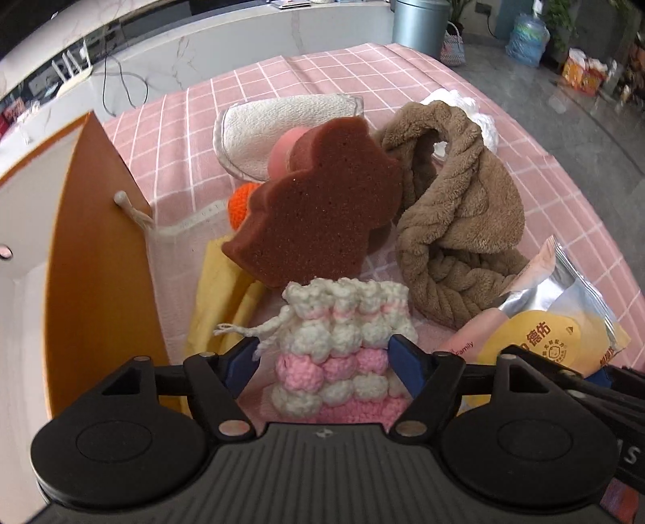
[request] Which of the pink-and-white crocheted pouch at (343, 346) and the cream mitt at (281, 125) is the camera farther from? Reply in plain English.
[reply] Comparing the pink-and-white crocheted pouch at (343, 346) with the cream mitt at (281, 125), the object at greater depth is the cream mitt.
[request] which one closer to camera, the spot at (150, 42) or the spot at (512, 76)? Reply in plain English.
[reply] Measured from the camera, the closer of the spot at (150, 42) and the spot at (512, 76) is the spot at (150, 42).
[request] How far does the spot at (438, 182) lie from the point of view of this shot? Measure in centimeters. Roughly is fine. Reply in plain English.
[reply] The spot at (438, 182) is at a depth of 17 centimetres.
